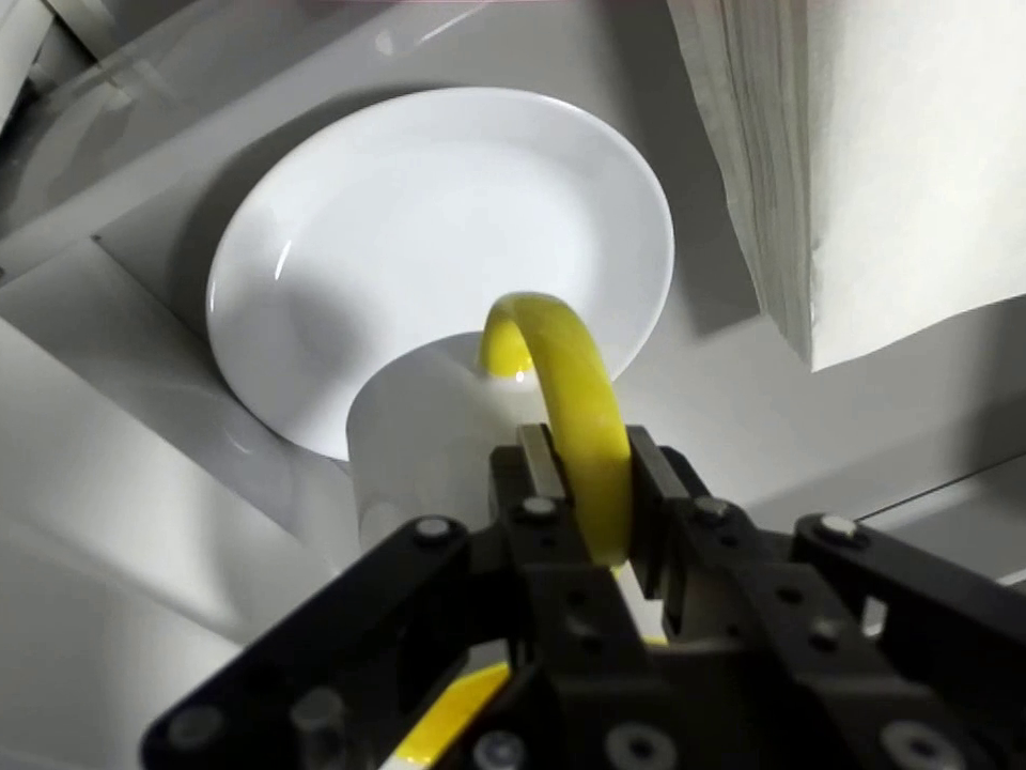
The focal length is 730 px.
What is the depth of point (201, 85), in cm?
18.6
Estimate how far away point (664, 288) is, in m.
0.308
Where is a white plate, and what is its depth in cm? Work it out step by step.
Position in the image: (469, 194)
Endpoints: (207, 327), (660, 190)
Apparent size = √((660 − 207)² + (327 − 190)²) = 473 px
Real size ≈ 17.7 cm
Depth = focal length × real size ÷ apparent size = 730 × 17.7 ÷ 473 = 27.3 cm
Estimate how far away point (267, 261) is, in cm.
27.1
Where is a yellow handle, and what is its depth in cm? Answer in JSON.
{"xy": [535, 338], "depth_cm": 16.4}
